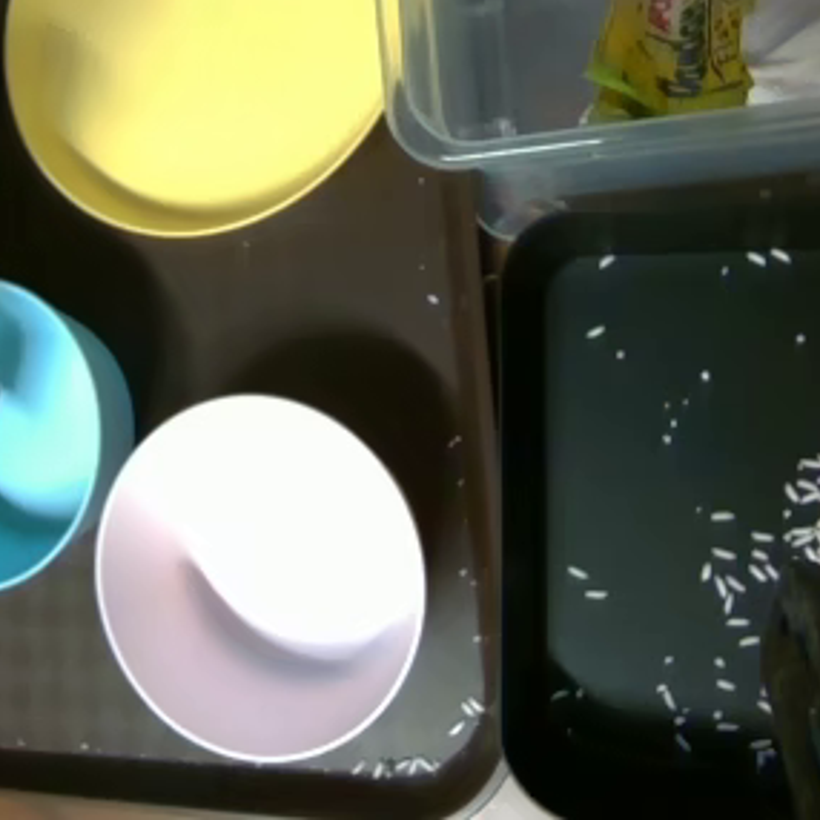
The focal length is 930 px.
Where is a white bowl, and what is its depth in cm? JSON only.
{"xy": [259, 546], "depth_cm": 35.4}
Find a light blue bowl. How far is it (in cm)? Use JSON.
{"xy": [4, 503], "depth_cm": 40.0}
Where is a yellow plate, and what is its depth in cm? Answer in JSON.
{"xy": [196, 98], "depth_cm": 38.6}
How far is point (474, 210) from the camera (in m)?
0.337
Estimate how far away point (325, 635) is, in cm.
34.3
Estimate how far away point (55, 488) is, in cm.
39.3
